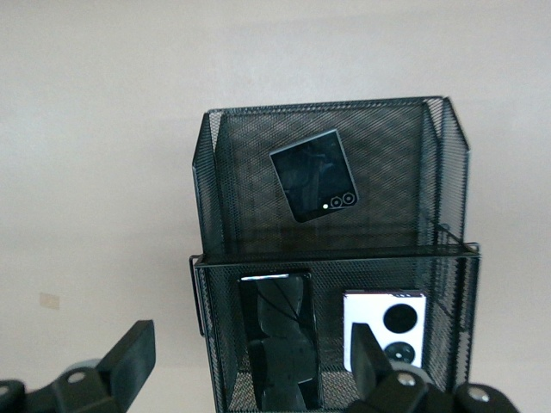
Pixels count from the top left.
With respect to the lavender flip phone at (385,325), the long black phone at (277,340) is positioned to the left in the frame.
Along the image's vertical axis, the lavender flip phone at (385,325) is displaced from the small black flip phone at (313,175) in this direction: down.
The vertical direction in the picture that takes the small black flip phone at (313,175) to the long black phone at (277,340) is down.
